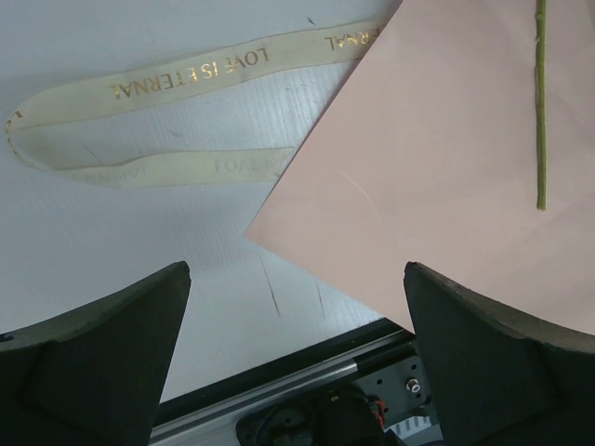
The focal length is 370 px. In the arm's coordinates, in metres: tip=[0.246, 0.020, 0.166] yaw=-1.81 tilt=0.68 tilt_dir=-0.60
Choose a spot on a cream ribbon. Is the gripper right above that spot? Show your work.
Cream ribbon: at (133, 90)
Going straight down, the gripper lands at: (246, 205)
Offset right in the picture ≈ -0.074 m
Offset up in the picture ≈ 0.084 m
Picture right, in the arm's axes = (cos(yaw), sin(yaw)) = (cos(-1.81), sin(-1.81)) = (-0.237, -0.972)
Picture up, in the arm's axes = (-sin(yaw), cos(yaw)) = (0.972, -0.237)
Move = offset right * picture right + offset up * picture up = -0.074 * (-0.237, -0.972) + 0.084 * (0.972, -0.237) = (0.099, 0.052) m
Goal = tip + move = (0.246, 0.020) + (0.099, 0.052) = (0.345, 0.072) m
Length of the move = sqrt(0.099^2 + 0.052^2) = 0.112 m
Lined up (within 0.02 m)? 0.112 >= 0.02, so no
